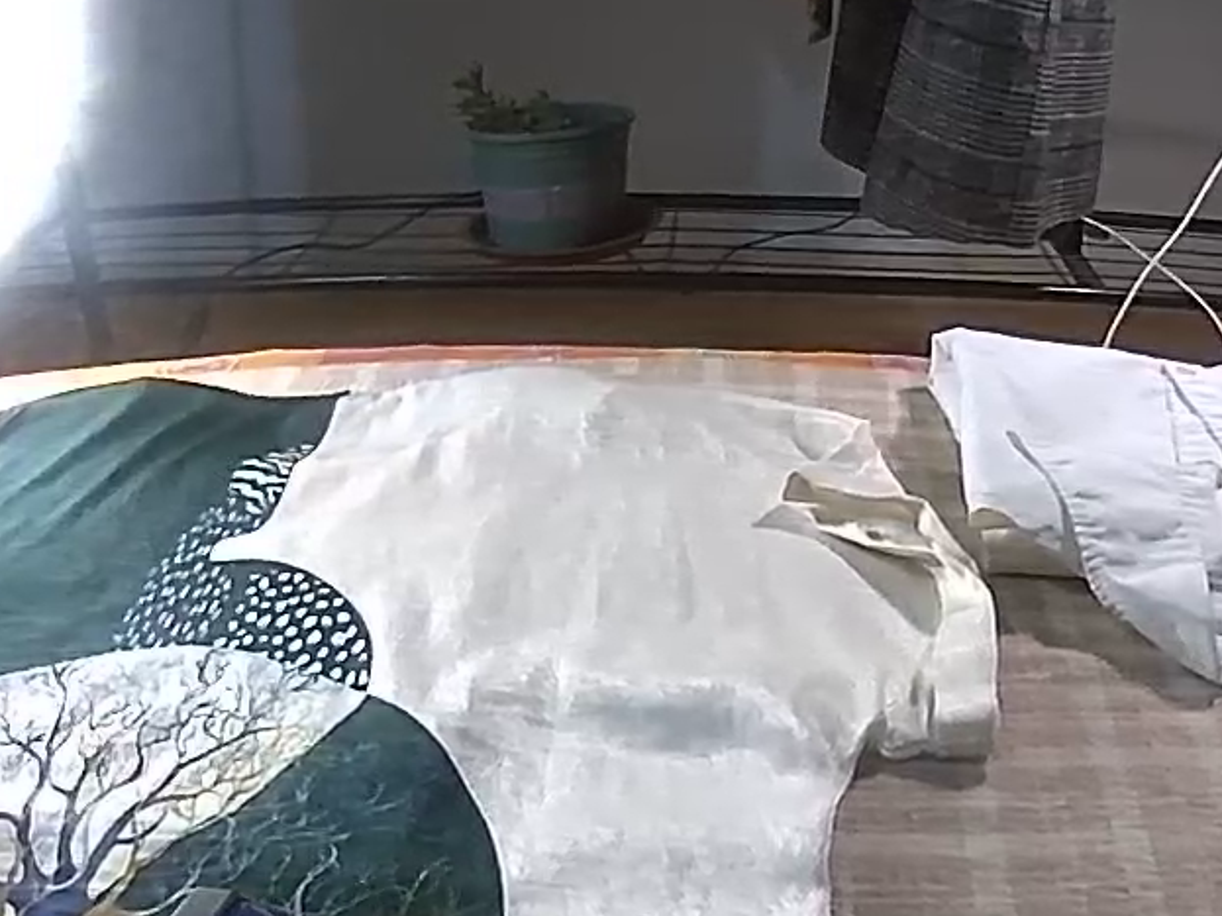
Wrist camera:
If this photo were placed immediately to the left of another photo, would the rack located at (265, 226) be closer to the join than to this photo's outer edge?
No
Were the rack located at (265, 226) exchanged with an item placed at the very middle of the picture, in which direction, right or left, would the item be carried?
Left
